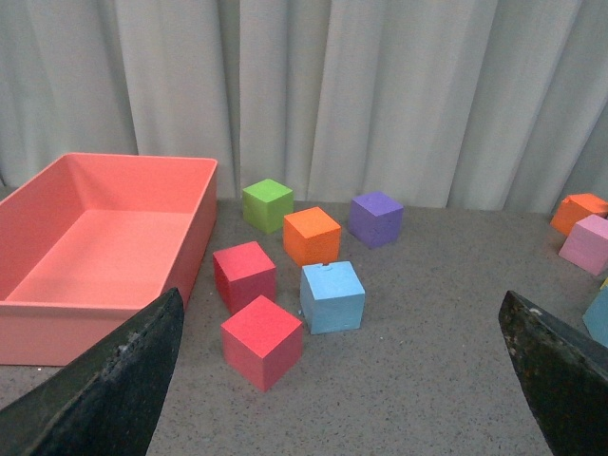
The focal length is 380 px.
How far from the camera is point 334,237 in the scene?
0.546 metres

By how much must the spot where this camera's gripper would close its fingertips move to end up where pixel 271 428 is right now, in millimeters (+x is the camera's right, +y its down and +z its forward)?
(-40, 164, 251)

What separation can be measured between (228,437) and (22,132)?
64.3cm

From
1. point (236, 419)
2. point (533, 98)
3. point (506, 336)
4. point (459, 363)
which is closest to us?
point (506, 336)

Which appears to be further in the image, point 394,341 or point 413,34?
point 413,34

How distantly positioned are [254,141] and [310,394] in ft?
1.385

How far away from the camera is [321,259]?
1.828 ft

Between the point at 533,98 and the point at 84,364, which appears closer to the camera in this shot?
the point at 84,364

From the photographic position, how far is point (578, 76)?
24.38 inches

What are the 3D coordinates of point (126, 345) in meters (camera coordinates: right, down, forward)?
(-0.035, 0.022, 0.075)

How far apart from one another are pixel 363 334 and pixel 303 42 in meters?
0.442

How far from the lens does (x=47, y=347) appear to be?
37.2cm

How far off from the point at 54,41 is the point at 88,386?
67.4cm

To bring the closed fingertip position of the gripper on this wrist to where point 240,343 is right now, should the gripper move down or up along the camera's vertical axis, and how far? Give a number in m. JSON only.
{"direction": "down", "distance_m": 0.089}

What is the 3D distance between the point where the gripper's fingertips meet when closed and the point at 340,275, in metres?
0.358

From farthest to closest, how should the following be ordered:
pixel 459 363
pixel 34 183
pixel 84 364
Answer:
pixel 34 183 > pixel 459 363 > pixel 84 364

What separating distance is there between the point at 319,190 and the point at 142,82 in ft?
1.147

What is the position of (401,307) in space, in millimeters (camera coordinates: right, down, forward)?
(129, 97, 501)

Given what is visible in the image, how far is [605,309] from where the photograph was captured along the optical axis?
469mm

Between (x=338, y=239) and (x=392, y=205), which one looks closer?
(x=338, y=239)

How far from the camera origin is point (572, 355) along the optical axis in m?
0.075

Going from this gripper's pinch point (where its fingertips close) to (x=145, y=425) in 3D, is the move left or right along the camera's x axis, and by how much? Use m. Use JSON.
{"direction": "left", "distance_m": 0.044}

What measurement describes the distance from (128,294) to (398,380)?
351 mm

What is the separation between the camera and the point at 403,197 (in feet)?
2.367

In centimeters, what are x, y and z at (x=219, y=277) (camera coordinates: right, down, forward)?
(-10.5, 5.6, 47.7)

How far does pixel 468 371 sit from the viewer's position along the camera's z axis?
1.373 feet

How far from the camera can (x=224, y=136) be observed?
65.1 centimetres
